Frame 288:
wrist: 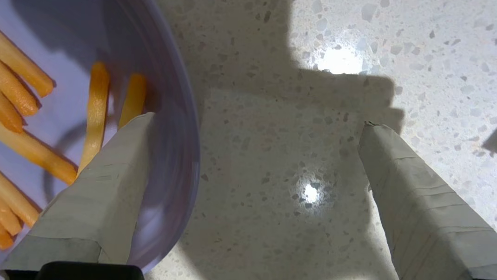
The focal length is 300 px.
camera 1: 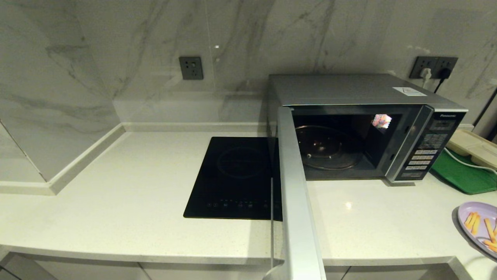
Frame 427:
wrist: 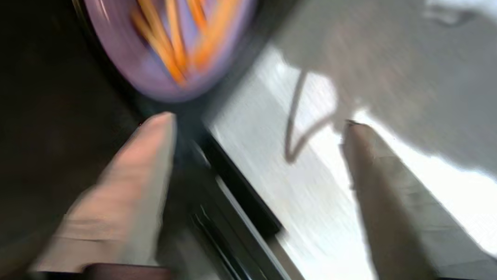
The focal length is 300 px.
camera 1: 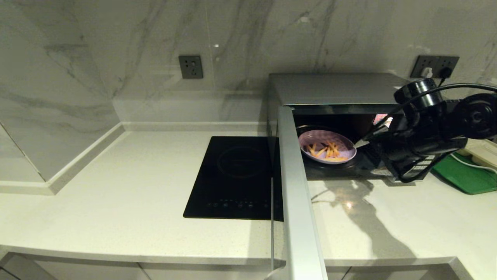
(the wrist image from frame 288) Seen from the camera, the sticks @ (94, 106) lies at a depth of 0.136 meters.
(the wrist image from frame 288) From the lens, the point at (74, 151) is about 0.153 meters away.
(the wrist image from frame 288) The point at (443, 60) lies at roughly 0.122 meters from the camera.
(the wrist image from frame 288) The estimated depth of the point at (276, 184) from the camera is 0.153 meters.
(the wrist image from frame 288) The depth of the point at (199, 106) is 0.139 meters.
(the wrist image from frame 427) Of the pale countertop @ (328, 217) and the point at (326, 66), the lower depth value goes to the point at (326, 66).
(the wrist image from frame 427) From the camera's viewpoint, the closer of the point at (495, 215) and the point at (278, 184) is the point at (495, 215).
